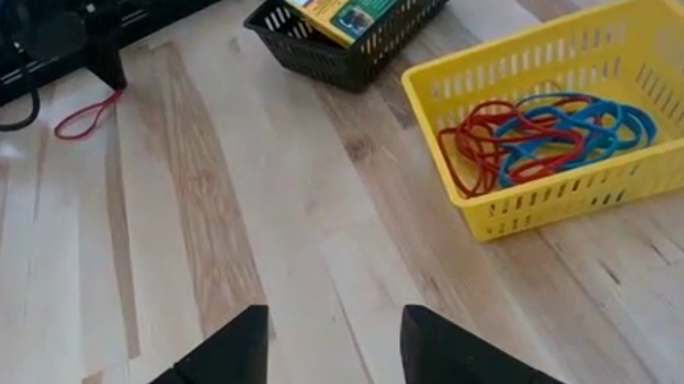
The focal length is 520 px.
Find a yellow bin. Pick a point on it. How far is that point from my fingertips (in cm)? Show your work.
Where the fingertips would meet: pixel (337, 326), depth ≈ 10.9 cm
Yellow bin: pixel (664, 60), depth ≈ 29.4 cm
Ahead = object depth − fingertip depth = 29.4 − 10.9 = 18.5 cm
Right of the fingertips ≈ 20.7 cm
Down from the fingertips ≈ -12.1 cm
Straight-line distance = √(ahead² + right² + down²) = √(18.5² + 20.7² + (-12.1)²) = 30.3 cm
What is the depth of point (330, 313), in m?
0.307
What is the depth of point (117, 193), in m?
0.429
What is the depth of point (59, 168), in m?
0.475
